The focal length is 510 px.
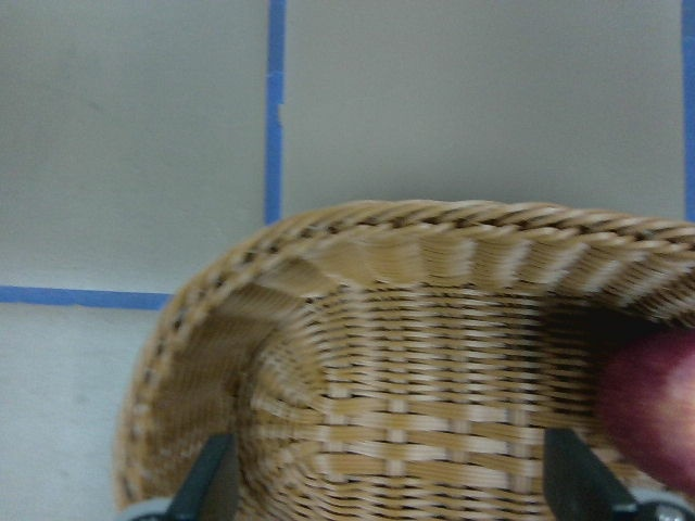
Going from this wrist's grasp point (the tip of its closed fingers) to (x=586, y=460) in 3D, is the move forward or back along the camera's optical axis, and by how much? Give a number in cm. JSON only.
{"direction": "back", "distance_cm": 3.6}

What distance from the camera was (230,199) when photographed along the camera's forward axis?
294mm

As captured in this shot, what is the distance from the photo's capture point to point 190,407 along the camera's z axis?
24.3 cm

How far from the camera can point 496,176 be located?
28.6 centimetres

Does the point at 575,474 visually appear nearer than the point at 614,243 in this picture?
Yes

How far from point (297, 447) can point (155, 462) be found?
0.074 meters

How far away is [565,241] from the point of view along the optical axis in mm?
210

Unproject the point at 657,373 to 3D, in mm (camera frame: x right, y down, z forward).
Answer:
(131, 48, 215)

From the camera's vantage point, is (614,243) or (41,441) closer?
(614,243)

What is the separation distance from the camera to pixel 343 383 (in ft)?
0.890

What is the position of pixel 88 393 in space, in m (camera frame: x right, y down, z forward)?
(-0.154, 0.078, 0.297)

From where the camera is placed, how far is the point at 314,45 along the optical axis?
0.962ft

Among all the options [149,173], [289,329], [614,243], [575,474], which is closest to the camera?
[575,474]

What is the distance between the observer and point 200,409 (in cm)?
25.1

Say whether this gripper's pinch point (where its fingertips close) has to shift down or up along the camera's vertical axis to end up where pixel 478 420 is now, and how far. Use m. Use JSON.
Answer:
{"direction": "down", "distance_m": 0.027}

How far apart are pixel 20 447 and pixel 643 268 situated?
0.354 metres

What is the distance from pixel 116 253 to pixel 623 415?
0.915 feet

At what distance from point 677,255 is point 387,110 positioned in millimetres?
164

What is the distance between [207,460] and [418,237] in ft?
0.412

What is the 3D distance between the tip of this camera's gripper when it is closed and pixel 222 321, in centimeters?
10.6

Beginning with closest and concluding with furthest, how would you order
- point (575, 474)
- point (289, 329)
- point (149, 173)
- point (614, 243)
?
point (575, 474) → point (614, 243) → point (289, 329) → point (149, 173)

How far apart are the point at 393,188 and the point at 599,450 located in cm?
17.6

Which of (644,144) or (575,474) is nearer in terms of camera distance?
(575,474)

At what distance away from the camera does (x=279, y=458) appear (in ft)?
0.891

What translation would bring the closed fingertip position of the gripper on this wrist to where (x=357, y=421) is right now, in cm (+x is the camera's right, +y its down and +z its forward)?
(-0.7, 2.9, 11.0)

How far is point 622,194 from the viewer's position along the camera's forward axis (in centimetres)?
28.2

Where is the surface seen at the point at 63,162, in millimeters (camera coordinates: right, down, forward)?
(-171, -59, 300)
